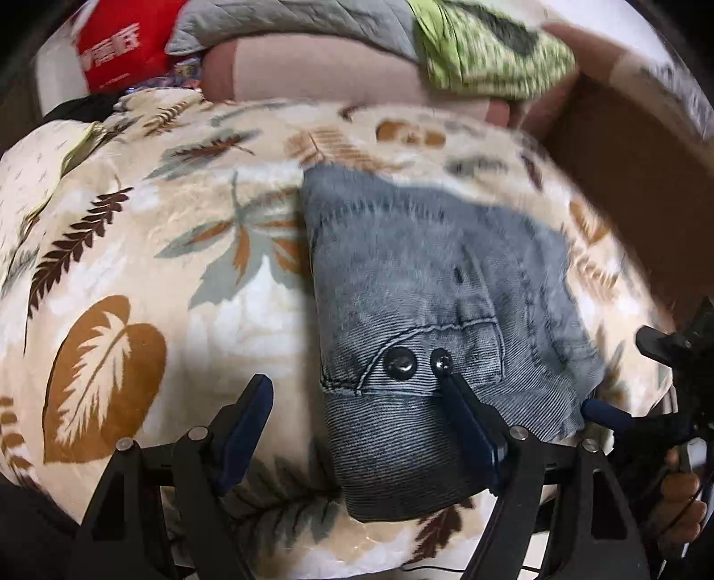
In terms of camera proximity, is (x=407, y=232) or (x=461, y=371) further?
(x=407, y=232)

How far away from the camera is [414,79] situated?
1.494 ft

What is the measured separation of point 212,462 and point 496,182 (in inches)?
16.59

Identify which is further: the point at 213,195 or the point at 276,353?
the point at 213,195

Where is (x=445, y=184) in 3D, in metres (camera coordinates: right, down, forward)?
(0.102, -0.139, 0.278)

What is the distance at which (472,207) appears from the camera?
187 mm

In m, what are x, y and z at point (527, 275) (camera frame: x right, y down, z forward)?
(0.118, -0.021, 0.161)

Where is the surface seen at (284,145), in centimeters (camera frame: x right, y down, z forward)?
(-9.0, -20.5, 29.7)

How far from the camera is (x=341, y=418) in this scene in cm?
11.0

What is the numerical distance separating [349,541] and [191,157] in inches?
16.04

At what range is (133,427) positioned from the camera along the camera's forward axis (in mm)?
109

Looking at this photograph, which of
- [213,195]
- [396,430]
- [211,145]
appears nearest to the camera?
[396,430]

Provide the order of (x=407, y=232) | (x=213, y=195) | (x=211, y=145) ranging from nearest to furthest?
1. (x=407, y=232)
2. (x=213, y=195)
3. (x=211, y=145)

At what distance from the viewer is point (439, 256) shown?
5.86 inches

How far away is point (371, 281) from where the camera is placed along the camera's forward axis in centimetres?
13.3

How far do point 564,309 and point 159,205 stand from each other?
371 millimetres

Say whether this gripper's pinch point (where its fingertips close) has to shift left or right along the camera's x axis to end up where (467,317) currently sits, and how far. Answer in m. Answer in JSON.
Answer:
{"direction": "right", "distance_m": 0.057}

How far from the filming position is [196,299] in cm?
16.5

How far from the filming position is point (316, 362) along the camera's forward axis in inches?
6.22

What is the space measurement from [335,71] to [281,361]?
61.0cm

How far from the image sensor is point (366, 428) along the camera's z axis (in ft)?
0.342

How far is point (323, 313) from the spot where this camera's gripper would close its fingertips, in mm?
35

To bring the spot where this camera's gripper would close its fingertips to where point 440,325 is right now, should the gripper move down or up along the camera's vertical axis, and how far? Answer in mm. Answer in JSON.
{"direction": "up", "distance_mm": 26}

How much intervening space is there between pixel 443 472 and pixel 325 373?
6.8 centimetres

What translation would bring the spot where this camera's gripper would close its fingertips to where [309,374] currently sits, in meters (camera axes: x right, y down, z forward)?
(-0.027, 0.004, 0.023)

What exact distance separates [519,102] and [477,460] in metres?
0.857

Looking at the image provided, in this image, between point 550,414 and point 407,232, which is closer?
point 550,414
